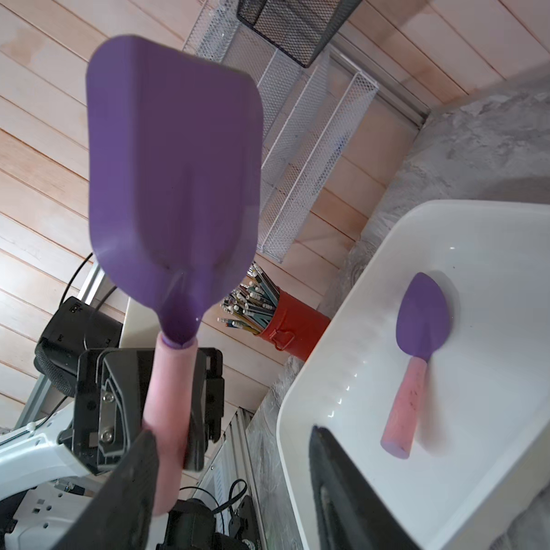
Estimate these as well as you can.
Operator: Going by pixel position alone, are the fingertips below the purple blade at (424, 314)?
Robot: Yes.
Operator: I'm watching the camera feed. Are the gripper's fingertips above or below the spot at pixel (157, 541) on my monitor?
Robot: In the photo, the gripper's fingertips are above the spot at pixel (157, 541).
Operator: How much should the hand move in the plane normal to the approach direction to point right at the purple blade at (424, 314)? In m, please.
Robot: The alignment correction needed for the purple blade at (424, 314) in the end effector's frame is 0.216 meters to the right and 0.113 meters down.
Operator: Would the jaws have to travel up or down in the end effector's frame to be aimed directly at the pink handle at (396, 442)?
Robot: For pointing at the pink handle at (396, 442), the required vertical shift in the gripper's own frame is down.
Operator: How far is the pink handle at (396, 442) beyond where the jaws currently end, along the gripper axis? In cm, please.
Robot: The along-axis distance from the fingertips to the pink handle at (396, 442) works out to 12.7 centimeters.
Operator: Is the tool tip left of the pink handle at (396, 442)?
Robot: yes
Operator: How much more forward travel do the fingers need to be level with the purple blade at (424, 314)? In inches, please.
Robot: The along-axis distance from the fingertips to the purple blade at (424, 314) works out to 9.4 inches.
